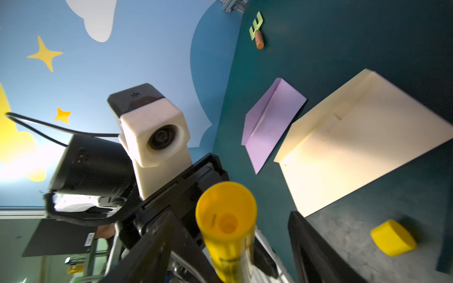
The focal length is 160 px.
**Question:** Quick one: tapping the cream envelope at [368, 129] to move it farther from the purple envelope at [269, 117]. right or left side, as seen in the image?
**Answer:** Left.

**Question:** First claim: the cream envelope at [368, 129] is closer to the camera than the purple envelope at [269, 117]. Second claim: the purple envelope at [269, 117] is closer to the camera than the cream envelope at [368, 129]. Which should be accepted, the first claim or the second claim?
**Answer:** The first claim.

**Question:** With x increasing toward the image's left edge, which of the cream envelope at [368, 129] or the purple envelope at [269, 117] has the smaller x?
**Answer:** The cream envelope.

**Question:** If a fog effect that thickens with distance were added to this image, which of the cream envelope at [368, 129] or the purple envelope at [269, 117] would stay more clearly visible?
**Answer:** The cream envelope.

